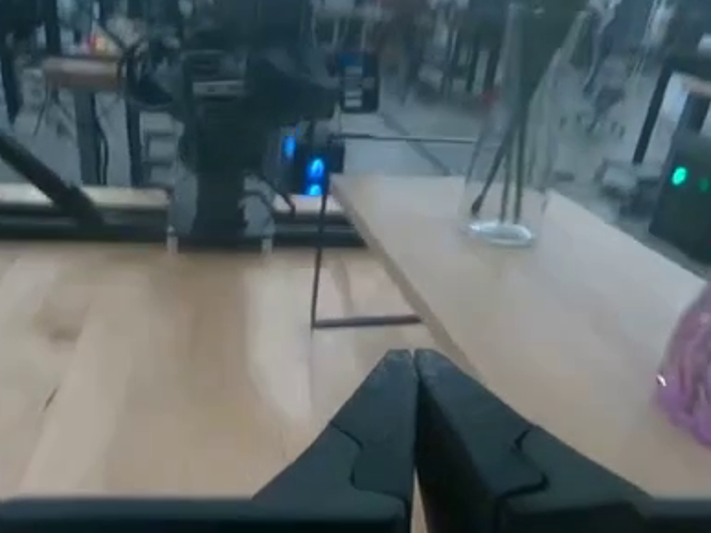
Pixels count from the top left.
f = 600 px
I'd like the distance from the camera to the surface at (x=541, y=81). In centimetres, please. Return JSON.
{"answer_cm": 37.6}
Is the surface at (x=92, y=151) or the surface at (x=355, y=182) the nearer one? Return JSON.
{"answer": "surface at (x=355, y=182)"}
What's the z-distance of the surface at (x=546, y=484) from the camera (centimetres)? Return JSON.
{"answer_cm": 6.1}
